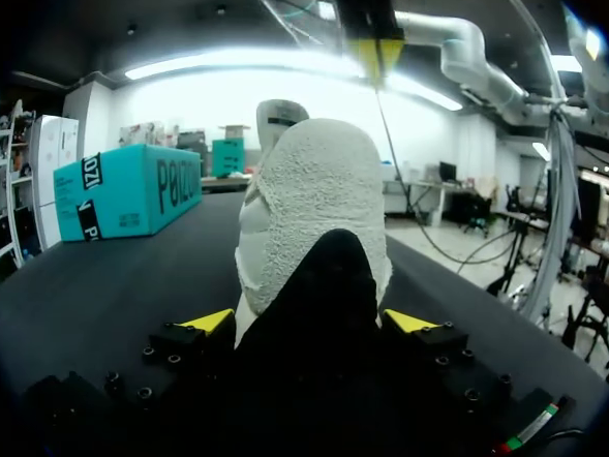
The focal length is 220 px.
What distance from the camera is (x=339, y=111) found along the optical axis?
3.04 meters

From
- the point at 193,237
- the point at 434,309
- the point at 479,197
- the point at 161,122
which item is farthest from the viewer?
the point at 479,197

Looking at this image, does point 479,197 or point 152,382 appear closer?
point 152,382

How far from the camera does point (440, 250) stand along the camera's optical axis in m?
2.24

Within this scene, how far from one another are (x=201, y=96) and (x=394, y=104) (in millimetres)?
3197

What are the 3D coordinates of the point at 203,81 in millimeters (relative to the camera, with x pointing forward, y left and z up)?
(2453, 1522, 2197)

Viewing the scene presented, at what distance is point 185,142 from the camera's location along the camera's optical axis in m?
2.30

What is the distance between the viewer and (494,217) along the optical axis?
10.794ft

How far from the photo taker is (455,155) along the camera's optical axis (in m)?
3.74

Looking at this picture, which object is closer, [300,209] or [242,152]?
[300,209]

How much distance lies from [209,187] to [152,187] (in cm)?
248.0

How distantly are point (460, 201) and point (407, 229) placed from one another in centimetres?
143.8

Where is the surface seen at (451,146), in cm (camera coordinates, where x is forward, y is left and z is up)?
(366.0, -311.9, 177.7)

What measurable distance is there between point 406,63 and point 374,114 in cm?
112.0

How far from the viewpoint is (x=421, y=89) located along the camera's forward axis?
9.278ft

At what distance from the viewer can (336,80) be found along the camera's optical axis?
2894 millimetres

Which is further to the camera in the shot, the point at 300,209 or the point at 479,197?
the point at 479,197

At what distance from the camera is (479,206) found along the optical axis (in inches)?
116.96

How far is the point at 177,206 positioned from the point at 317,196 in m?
0.46

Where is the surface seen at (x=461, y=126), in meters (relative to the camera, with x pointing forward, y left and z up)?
(3.545, -3.479, 2.299)

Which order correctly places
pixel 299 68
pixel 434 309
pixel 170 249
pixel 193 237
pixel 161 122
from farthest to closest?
pixel 299 68
pixel 161 122
pixel 193 237
pixel 170 249
pixel 434 309

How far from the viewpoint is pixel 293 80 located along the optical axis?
9.082 ft

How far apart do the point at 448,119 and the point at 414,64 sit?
5.383 ft
